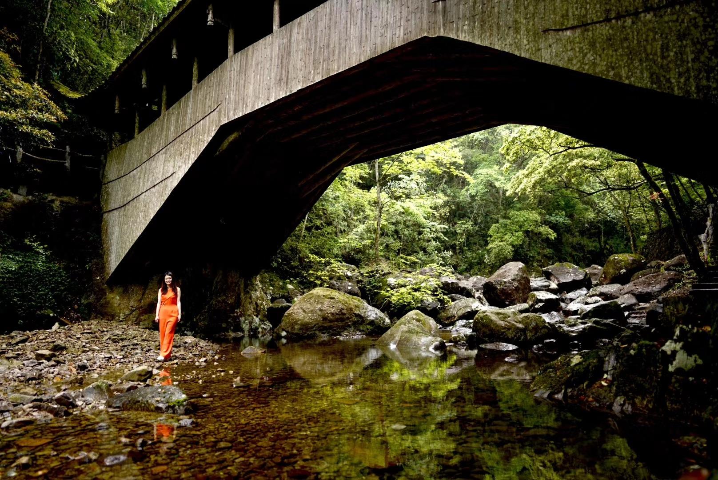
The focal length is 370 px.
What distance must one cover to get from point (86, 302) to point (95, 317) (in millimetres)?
531

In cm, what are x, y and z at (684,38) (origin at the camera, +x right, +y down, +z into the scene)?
(279, -173, 314)

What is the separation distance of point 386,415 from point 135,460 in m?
2.17

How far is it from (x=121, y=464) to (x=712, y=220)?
1219 cm

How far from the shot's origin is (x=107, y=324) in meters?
9.32

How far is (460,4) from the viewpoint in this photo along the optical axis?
4.34 metres

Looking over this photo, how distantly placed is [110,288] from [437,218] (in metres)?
18.4

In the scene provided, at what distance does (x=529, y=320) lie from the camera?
29.2ft

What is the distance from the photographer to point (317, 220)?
1708 centimetres

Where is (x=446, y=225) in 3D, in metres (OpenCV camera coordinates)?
(5.90, -1.00, 24.61)

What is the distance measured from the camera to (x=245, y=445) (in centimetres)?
290

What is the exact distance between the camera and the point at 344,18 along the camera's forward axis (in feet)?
18.3

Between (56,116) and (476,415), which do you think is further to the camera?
(56,116)

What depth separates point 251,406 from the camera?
3.92m

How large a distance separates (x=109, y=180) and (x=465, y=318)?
12523mm

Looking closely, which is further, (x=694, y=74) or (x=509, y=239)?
(x=509, y=239)

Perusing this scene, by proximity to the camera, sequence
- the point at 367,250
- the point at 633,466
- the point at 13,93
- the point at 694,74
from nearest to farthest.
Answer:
the point at 633,466
the point at 694,74
the point at 13,93
the point at 367,250

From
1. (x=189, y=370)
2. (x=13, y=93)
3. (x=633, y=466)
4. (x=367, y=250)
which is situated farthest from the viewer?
(x=367, y=250)

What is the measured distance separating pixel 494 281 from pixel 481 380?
11595 millimetres

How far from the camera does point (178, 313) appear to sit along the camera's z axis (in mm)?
6594

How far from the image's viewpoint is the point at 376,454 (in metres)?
2.77

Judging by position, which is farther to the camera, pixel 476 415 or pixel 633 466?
pixel 476 415

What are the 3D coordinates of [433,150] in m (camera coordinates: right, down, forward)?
(2.97, -3.56, 14.52)
